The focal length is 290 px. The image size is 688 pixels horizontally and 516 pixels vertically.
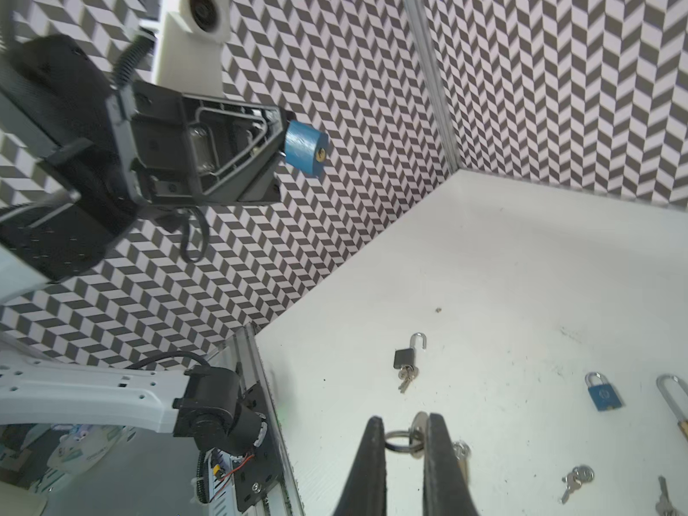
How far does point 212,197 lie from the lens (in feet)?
0.759

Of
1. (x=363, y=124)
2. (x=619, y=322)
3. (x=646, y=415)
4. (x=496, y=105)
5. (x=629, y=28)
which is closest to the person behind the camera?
(x=646, y=415)

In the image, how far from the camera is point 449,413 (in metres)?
0.357

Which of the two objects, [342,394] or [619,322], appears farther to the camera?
[342,394]

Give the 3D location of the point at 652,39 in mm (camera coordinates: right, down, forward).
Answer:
(424, -288, 339)

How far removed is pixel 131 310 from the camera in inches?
27.03

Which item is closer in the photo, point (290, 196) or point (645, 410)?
point (645, 410)

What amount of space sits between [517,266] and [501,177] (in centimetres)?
30.6

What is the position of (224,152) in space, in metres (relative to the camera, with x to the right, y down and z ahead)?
(-0.081, -0.069, 0.227)

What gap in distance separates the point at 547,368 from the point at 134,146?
453 millimetres

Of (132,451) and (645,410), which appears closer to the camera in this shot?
(645,410)

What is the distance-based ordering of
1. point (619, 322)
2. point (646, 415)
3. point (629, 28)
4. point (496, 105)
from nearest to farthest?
point (646, 415) < point (619, 322) < point (629, 28) < point (496, 105)

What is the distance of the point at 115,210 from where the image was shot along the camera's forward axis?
0.965 ft

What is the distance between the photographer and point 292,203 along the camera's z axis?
73.7 cm

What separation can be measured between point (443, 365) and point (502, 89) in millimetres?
565

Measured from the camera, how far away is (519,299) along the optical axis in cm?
41.8

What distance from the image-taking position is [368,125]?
74.0cm

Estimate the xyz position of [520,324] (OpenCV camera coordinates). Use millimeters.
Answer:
(265, 93, 387)

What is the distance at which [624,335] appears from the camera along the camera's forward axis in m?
0.301

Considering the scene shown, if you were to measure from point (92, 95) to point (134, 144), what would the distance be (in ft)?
0.272

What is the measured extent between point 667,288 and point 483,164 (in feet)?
1.749

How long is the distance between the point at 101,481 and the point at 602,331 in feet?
2.962

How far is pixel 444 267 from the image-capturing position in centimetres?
55.4
